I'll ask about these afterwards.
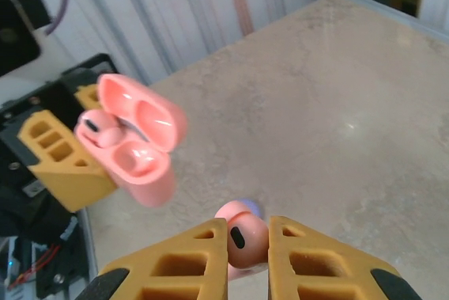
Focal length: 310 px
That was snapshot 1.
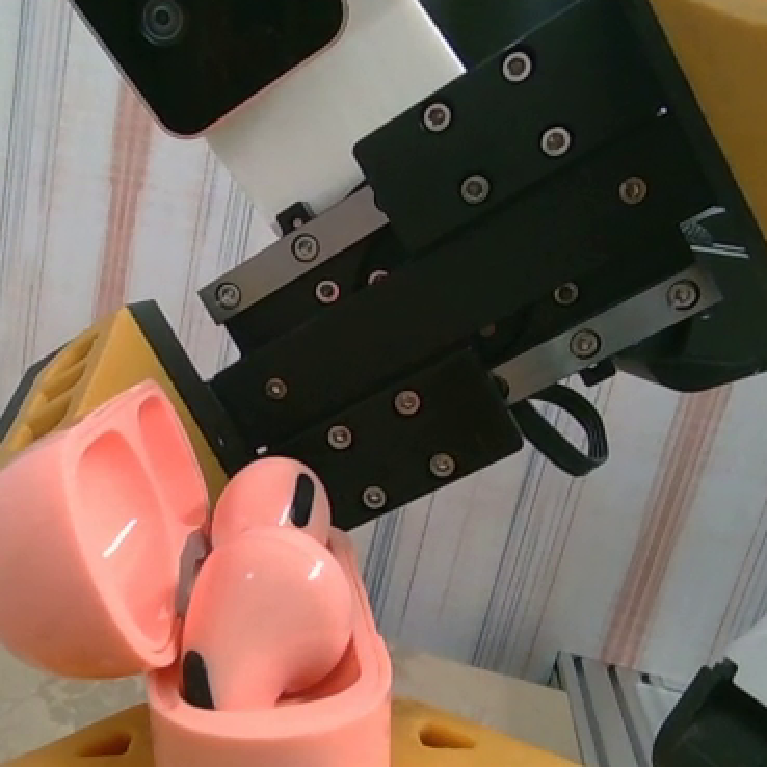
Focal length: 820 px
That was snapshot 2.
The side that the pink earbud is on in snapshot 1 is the left.
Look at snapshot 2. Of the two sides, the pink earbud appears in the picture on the left.
